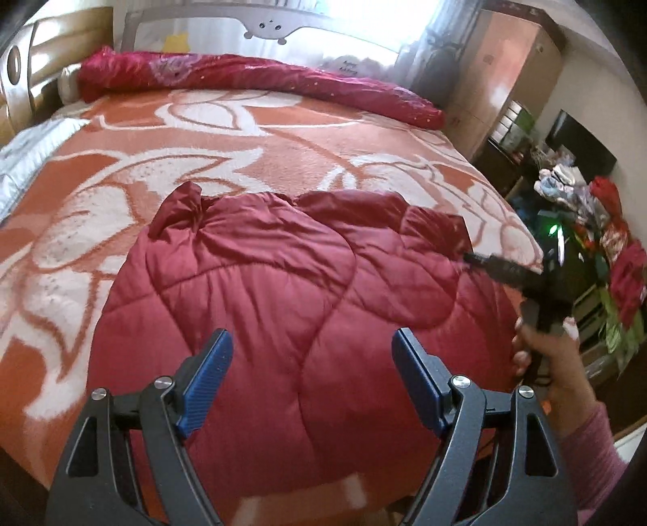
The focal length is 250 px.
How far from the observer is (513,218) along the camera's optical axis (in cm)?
63.1

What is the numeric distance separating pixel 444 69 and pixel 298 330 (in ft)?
8.614

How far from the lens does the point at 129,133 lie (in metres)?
0.443

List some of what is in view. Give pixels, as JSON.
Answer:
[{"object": "window", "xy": [364, 24]}]

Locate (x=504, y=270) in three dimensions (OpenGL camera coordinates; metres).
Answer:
(0.228, -0.006, -0.232)

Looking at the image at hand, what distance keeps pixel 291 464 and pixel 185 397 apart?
4.04 inches

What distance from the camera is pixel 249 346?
154mm

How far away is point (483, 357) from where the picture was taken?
19.7 centimetres

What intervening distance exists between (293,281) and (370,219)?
13.1 centimetres

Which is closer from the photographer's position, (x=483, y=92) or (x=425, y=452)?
(x=425, y=452)

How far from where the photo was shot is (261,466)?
113 millimetres

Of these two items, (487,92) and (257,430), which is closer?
(257,430)

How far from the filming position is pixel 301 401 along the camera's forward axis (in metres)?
0.140

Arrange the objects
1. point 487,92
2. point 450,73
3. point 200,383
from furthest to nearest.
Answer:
point 450,73
point 487,92
point 200,383

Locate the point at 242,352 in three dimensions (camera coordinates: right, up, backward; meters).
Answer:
(-0.045, -0.056, -0.151)

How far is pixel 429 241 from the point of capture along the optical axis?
277 mm

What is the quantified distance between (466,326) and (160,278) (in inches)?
11.19

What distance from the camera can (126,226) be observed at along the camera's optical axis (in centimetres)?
29.8
